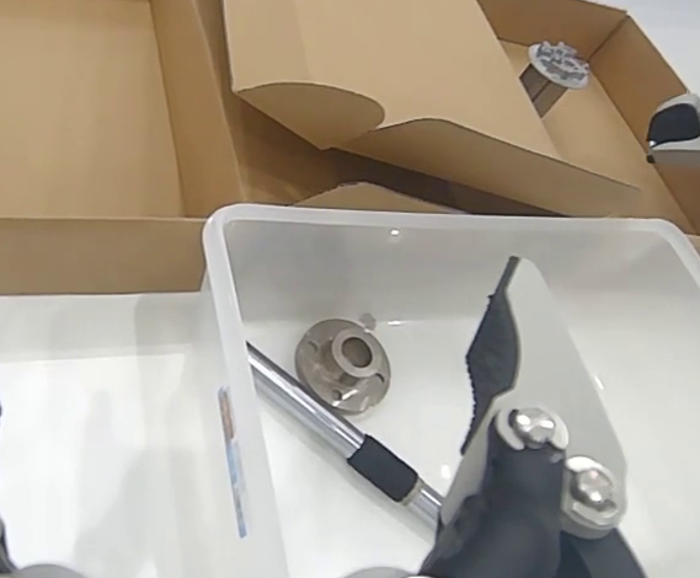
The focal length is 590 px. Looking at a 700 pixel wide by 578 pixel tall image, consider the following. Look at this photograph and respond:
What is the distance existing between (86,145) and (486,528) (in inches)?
14.63

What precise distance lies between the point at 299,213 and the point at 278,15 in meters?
0.15

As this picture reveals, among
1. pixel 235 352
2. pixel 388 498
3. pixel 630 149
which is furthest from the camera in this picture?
pixel 630 149

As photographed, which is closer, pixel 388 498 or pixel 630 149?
pixel 388 498

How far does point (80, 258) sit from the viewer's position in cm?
29.1

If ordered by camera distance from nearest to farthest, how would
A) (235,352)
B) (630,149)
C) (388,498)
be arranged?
(235,352) → (388,498) → (630,149)

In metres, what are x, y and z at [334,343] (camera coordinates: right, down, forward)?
(-0.009, 0.031, 0.349)

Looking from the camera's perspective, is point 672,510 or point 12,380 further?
point 672,510

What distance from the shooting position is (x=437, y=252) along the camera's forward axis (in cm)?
35.9

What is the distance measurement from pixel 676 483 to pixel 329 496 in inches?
8.24

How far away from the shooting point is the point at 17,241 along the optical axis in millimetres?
262

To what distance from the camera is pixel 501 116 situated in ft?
1.53

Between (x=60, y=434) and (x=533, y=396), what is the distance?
0.849 ft

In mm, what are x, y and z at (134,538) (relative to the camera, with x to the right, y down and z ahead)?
(-102, 123, 279)

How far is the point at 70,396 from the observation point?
0.29m

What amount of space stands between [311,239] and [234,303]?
2.81 inches

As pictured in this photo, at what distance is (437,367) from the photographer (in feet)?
1.38

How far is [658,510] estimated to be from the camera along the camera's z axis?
0.41 metres

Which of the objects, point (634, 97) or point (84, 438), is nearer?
point (84, 438)

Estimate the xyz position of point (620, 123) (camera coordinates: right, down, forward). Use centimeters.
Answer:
(26.4, -16.6, 65.8)

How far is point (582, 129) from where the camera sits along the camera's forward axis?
0.62 m

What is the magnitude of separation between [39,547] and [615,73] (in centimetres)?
68.1

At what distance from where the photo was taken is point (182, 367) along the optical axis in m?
0.33
